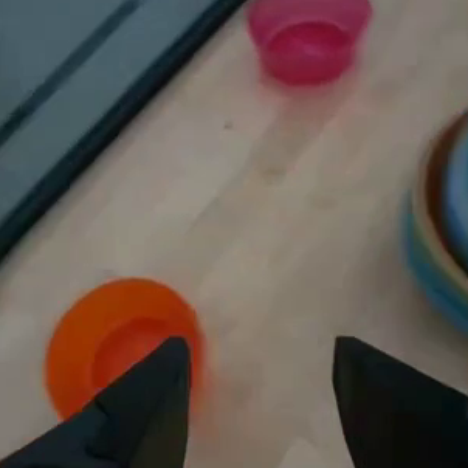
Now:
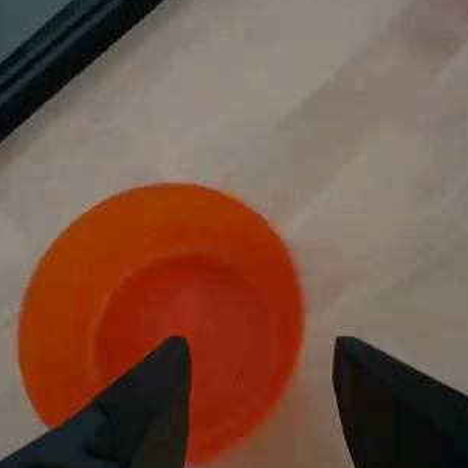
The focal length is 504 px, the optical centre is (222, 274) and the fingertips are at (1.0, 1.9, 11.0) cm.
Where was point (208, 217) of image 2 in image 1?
[149, 297]
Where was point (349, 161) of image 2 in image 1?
[227, 252]
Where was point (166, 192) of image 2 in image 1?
[125, 284]
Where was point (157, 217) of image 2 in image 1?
[119, 300]
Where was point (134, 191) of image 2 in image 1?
[104, 287]
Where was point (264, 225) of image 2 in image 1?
[181, 298]
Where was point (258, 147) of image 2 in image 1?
[173, 247]
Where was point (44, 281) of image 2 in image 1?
[56, 347]
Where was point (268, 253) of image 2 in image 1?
[185, 315]
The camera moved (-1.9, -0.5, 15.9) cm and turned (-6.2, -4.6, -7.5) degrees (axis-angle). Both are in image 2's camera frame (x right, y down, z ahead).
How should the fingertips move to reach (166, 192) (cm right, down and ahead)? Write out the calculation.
In image 1: (125, 284)
Lens distortion: small
Corrected for the turn = (125, 284) rotated by (6.2, 4.6, 7.5) degrees = (169, 220)
Disparity in y = 220 - 192 = 28 px
Pixels from centre = 220 - 274 = -54 px
Depth = (focal length * move down - pixels from centre * move ahead) / disparity = (504 * (-0.5) - (-54) * 15.9) / 28 = (-252 - (-858.6)) / 28 = 606.6 / 28 = 21.7 cm
Right of the camera = (x - centre x) * depth / focal length = (166 - 222) * 21.7 / 504 = -2.4 cm
Down from the camera = (y - centre y) * depth / focal length = (192 - 274) * 21.7 / 504 = -3.5 cm
From the fingertips = (right, down, depth) - fingertips = (-2.4, -3.5, 21.7) - (1.0, 1.9, 11.0) = (-3.4, -5.4, 10.7) cm
Between the fingers? no
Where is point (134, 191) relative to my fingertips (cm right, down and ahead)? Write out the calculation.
In image 1: (104, 287)
Lens distortion: small
Corrected for the turn = (104, 287) rotated by (6.2, 4.6, 7.5) degrees = (148, 220)
Disparity in y = 220 - 191 = 29 px
Pixels from centre = 220 - 274 = -54 px
Depth = (focal length * move down - pixels from centre * move ahead) / disparity = (504 * (-0.5) - (-54) * 15.9) / 29 = (-252 - (-858.6)) / 29 = 606.6 / 29 = 20.9 cm
Right of the camera = (x - centre x) * depth / focal length = (134 - 222) * 20.9 / 504 = -3.6 cm
Down from the camera = (y - centre y) * depth / focal length = (191 - 274) * 20.9 / 504 = -3.4 cm
From the fingertips = (right, down, depth) - fingertips = (-3.6, -3.4, 20.9) - (1.0, 1.9, 11.0) = (-4.6, -5.3, 9.9) cm
Between the fingers? no
